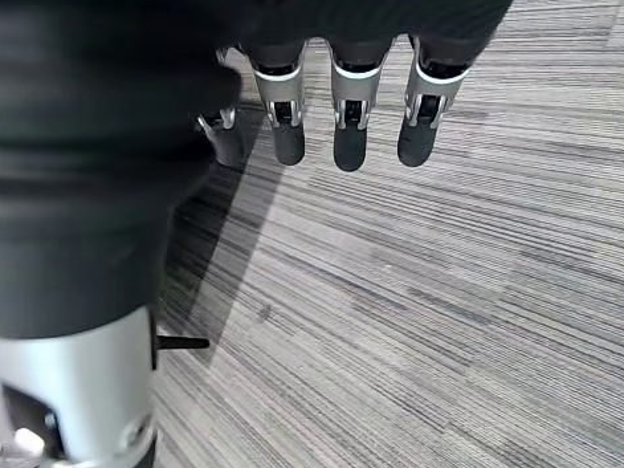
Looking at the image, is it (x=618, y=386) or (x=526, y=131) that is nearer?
(x=618, y=386)

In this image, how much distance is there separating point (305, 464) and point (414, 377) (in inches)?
11.44

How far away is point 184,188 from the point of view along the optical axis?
76 mm

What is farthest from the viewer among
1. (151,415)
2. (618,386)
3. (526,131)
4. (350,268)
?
(350,268)

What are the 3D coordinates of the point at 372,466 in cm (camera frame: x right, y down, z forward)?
(10.4, 39.4, 68.7)

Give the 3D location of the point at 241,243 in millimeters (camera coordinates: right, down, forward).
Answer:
(-177, 24, 1054)

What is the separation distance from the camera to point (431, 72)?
4.74 inches

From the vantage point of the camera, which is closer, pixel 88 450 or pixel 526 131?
pixel 88 450

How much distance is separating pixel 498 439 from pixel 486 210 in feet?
1.12

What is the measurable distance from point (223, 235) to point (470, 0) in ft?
3.52

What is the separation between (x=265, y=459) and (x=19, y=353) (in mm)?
896

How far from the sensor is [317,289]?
851 mm

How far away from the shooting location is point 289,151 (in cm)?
18.1

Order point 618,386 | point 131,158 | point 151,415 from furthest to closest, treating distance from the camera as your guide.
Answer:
point 618,386, point 151,415, point 131,158

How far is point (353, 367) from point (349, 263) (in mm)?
198

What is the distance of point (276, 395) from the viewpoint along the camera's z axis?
86.1cm

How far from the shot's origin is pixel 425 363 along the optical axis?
0.67 meters

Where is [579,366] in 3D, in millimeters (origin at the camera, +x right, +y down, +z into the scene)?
(352, 174, 538)

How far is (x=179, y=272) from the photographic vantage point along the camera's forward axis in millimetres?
1225

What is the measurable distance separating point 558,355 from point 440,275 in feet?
0.67

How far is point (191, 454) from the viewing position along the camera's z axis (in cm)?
100.4

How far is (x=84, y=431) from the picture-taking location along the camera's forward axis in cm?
7.6

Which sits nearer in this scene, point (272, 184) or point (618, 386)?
point (618, 386)
